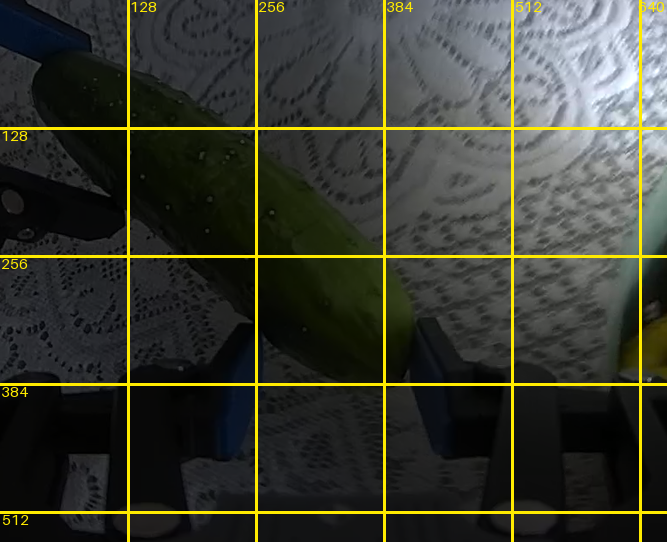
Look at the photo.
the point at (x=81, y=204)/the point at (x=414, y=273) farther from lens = point at (x=414, y=273)
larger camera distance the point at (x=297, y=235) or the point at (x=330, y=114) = point at (x=330, y=114)
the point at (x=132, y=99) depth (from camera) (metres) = 0.18
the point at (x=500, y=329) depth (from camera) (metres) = 0.24
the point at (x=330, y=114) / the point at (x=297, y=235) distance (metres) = 0.16
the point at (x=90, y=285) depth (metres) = 0.27
